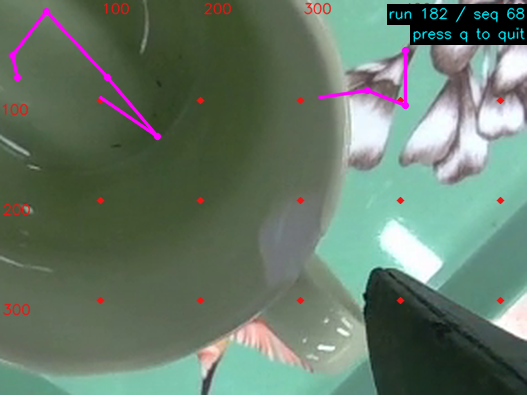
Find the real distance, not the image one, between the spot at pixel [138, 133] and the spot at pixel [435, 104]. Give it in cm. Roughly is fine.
10 centimeters

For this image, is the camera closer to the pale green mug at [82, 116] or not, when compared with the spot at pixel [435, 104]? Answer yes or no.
Yes

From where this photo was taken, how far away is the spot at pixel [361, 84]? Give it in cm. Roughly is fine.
23 centimeters

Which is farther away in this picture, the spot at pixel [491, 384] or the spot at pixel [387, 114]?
The spot at pixel [387, 114]

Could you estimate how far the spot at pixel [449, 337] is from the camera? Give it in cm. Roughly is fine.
12 centimeters

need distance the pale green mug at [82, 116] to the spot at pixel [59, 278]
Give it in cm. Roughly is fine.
4 centimeters

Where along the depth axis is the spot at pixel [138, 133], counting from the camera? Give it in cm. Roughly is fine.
18 centimeters

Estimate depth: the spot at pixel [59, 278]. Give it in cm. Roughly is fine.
16 centimeters

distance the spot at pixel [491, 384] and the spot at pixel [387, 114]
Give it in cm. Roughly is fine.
15 centimeters

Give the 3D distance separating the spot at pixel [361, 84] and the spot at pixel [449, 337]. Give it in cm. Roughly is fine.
13 centimeters

